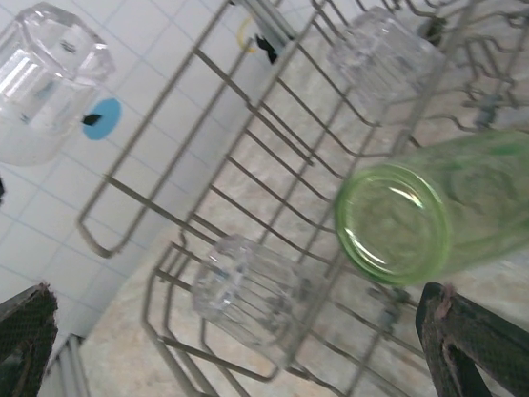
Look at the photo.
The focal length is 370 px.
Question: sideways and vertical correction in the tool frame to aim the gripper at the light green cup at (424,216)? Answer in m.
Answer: Right: 0.088 m, down: 0.022 m

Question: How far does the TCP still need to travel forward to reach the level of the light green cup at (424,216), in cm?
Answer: 7.6 cm

